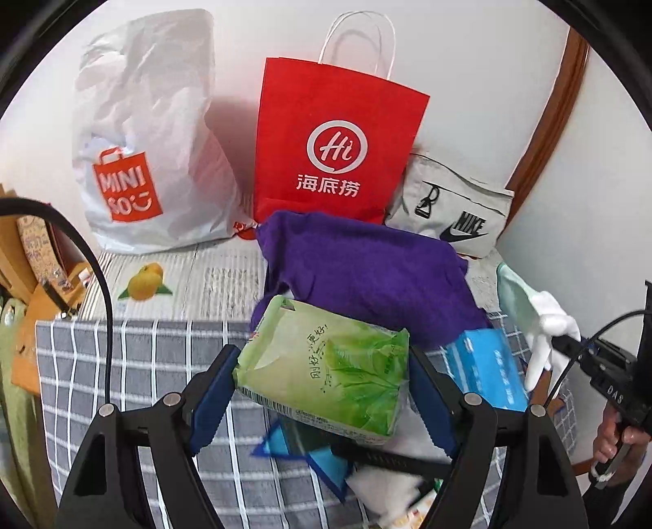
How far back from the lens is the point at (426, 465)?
184 millimetres
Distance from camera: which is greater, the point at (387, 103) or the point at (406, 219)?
the point at (406, 219)
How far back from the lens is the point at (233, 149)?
403 millimetres
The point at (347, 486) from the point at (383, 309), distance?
235 millimetres
